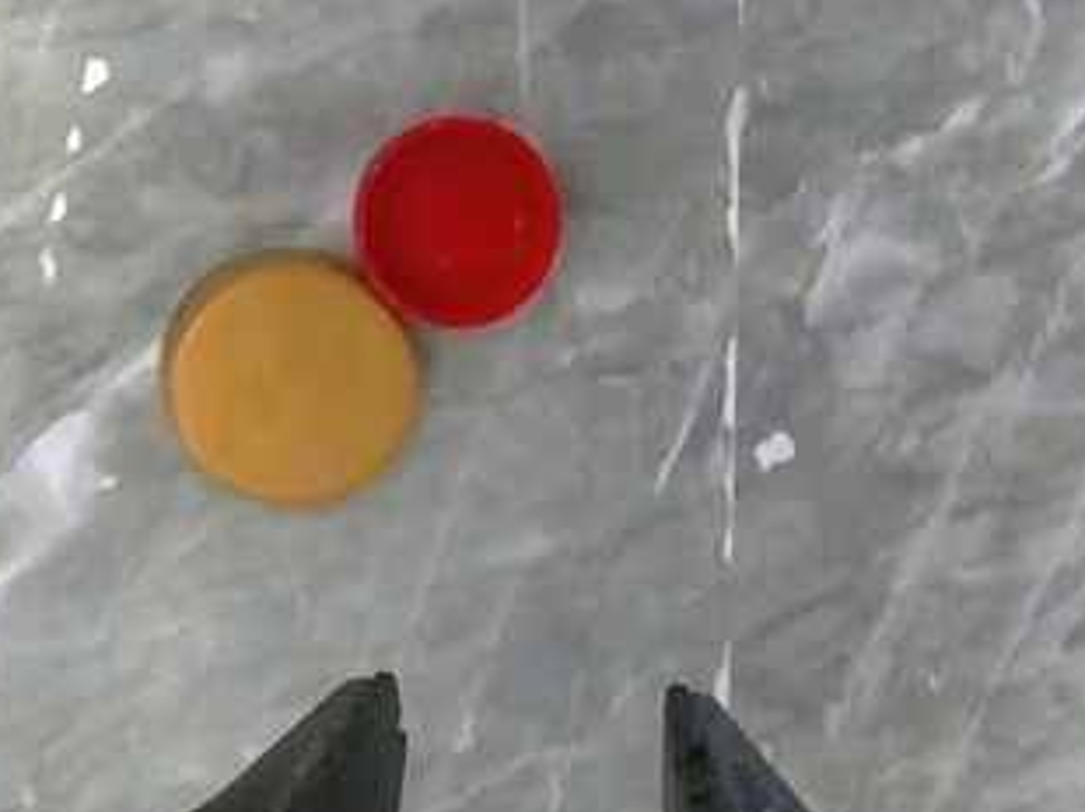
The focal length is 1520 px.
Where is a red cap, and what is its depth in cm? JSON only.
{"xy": [460, 211], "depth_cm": 23.8}
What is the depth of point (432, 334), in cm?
25.0
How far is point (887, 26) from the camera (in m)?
0.252
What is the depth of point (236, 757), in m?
0.265
